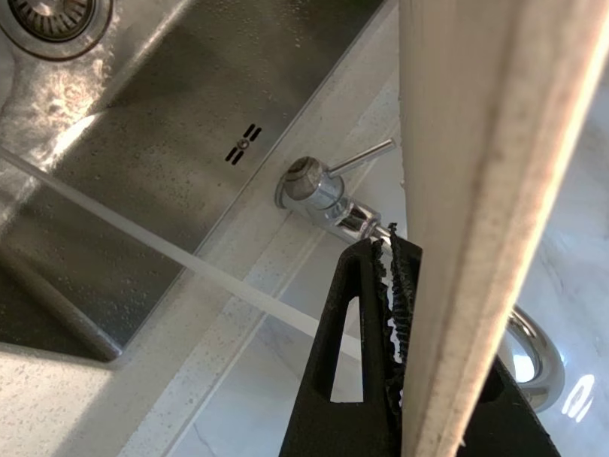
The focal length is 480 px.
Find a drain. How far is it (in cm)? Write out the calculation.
Pixel: (54, 28)
Endpoints: (3, 30), (104, 30)
Span in pixels = 104 − 3 = 101 px
Actual span ≈ 9.4 cm
Depth = focal length × actual span ÷ span in pixels = 480 × 9.4 ÷ 101 = 44.7 cm
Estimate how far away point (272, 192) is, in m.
0.510
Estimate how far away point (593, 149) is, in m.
0.558
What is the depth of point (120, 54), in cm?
52.3
